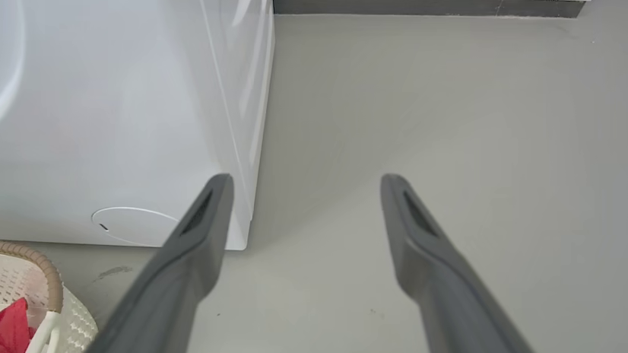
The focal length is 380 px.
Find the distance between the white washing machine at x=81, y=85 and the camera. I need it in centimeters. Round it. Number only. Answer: 25
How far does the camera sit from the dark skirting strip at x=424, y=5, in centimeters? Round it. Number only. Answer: 81
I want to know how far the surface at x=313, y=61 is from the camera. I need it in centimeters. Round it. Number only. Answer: 75
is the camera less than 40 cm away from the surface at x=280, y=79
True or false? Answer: False
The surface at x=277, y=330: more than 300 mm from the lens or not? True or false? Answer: True
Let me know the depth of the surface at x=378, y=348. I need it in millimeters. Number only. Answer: 451
